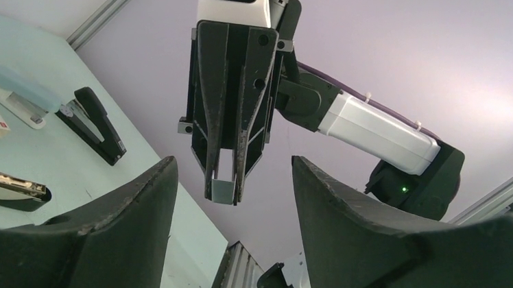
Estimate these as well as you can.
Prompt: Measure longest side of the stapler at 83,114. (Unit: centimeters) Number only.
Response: 13.4

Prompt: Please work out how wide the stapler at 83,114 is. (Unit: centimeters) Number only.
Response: 6.3

